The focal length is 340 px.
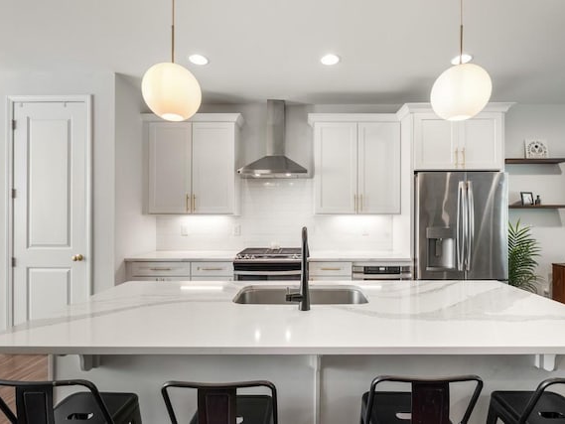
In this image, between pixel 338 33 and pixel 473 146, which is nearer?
pixel 338 33

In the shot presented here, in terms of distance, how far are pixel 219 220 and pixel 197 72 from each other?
1622 mm

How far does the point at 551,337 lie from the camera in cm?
118

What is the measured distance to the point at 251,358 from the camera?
1447mm

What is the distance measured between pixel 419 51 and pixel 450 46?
218mm

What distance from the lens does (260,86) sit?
339 cm

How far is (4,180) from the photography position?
123 inches

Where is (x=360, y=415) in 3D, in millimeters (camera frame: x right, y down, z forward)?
(323, 834, 1369)

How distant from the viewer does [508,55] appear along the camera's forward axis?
2.63 metres

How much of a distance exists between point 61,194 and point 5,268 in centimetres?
83

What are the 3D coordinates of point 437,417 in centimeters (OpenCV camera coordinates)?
(47, 62, 100)

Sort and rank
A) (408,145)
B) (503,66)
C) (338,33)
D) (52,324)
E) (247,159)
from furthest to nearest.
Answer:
(247,159) → (408,145) → (503,66) → (338,33) → (52,324)

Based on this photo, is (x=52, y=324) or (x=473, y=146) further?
(x=473, y=146)

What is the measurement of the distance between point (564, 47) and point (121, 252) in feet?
13.4

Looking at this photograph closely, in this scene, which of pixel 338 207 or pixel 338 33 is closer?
pixel 338 33

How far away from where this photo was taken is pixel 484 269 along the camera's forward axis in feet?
10.1

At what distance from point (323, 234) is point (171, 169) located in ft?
6.03

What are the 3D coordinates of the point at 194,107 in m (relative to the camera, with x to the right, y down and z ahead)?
(-0.42, -0.50, 1.62)

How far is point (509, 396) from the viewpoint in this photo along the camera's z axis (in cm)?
129

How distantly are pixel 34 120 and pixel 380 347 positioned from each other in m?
3.52

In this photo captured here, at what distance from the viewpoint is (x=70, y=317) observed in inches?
57.8

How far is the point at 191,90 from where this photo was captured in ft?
5.17

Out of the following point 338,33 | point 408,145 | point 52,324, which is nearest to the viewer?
point 52,324
